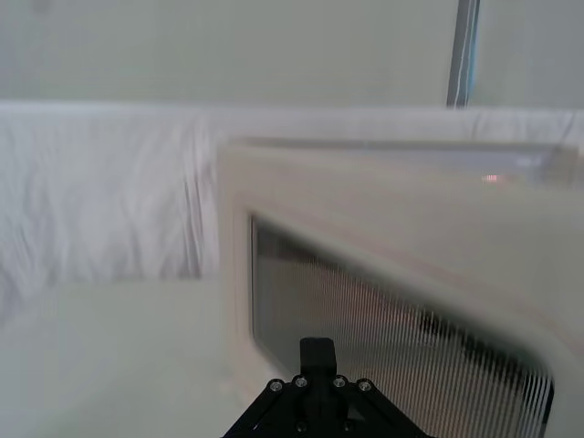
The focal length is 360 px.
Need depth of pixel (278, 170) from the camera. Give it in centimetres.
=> Looks like 25.9 cm.
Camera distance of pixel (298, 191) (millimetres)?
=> 241 mm.
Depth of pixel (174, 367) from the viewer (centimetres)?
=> Roughly 41.8 cm from the viewpoint.
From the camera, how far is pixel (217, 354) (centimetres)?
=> Maybe 43.9 cm.
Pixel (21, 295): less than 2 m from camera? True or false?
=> true
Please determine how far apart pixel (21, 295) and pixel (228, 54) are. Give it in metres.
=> 0.661 m or so.
